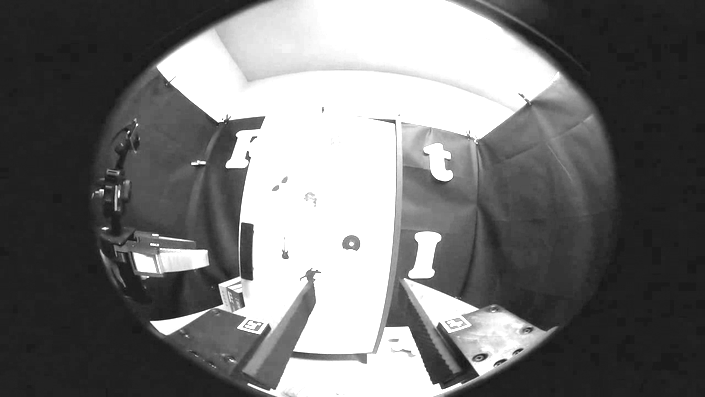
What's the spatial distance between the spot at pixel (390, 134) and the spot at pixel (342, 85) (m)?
Straight line: 1.263 m.

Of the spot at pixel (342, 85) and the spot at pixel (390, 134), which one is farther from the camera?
That's the spot at pixel (342, 85).

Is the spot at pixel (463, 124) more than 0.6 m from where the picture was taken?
Yes.

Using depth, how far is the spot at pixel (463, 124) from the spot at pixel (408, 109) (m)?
Close to 0.443 m.

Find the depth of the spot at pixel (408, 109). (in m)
Its depth is about 1.089 m.

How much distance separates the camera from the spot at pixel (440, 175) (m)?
I'd say 0.889 m.

